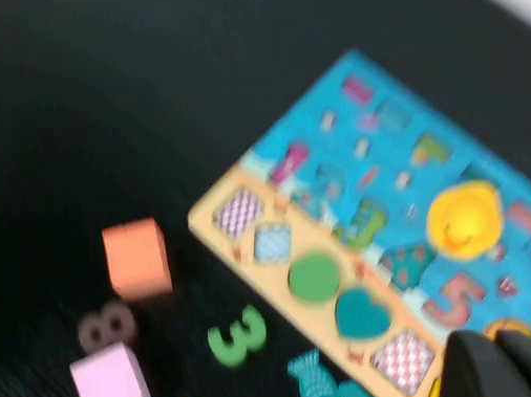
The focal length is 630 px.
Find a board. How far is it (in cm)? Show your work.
Position in the image: (364, 122)
Opposite edges: (321, 350), (495, 157)
Size in pixels = sqrt((495 - 321)^2 + (350 - 157)^2) = 260 px
Real size: about 19.8 cm
Depth = focal length * real size / size in pixels = 630 * 19.8 / 260 = 48.0 cm
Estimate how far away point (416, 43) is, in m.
0.521
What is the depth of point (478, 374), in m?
0.094
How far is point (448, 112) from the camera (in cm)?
49.7
